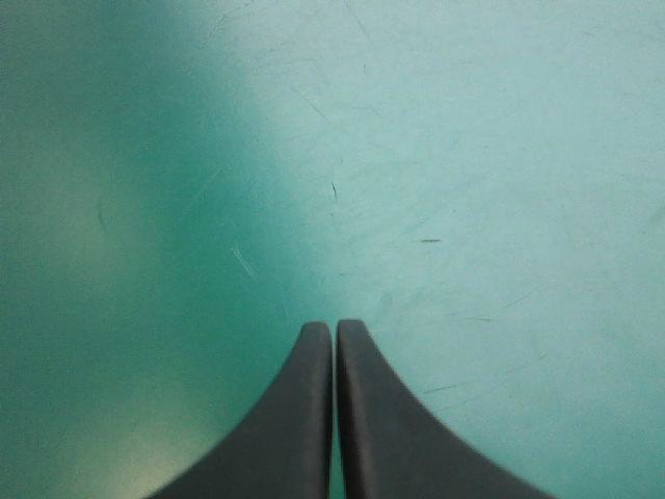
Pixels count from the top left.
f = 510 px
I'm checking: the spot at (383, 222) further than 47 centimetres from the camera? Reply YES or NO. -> NO.
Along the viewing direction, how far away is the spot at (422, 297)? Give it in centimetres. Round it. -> 22 centimetres.
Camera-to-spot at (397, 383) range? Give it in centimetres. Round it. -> 9 centimetres.
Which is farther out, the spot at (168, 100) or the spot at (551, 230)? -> The spot at (168, 100).
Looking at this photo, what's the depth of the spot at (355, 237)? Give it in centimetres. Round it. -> 23 centimetres.
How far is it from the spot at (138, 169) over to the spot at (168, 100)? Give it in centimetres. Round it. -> 4 centimetres.
